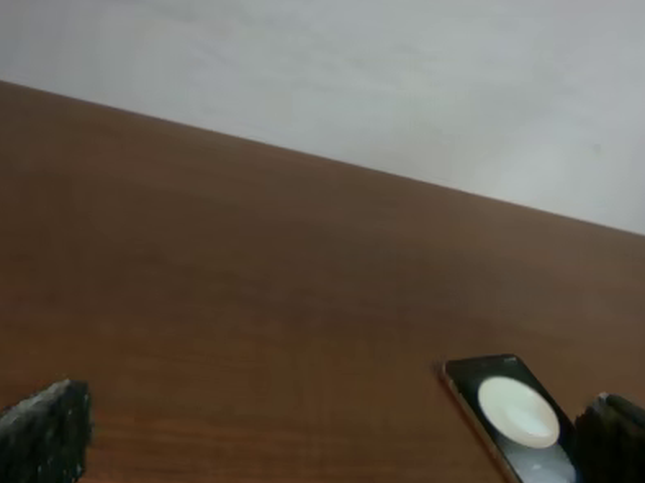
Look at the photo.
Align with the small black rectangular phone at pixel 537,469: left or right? Right.
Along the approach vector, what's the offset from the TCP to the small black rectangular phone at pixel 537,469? Approximately 5.9 inches.
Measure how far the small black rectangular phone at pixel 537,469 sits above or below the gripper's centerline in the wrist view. 7.7 inches down.
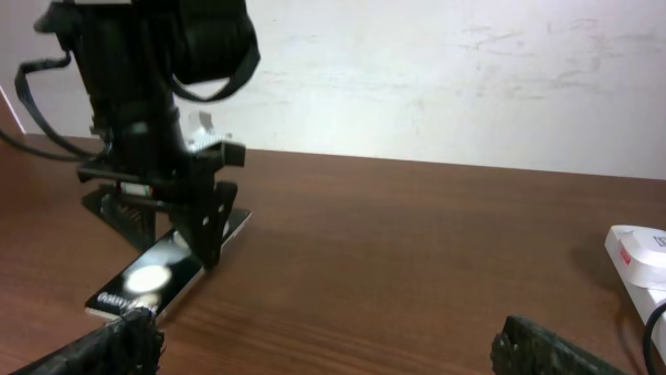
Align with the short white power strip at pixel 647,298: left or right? Right.
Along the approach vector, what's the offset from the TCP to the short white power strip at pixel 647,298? Approximately 6.4 inches.
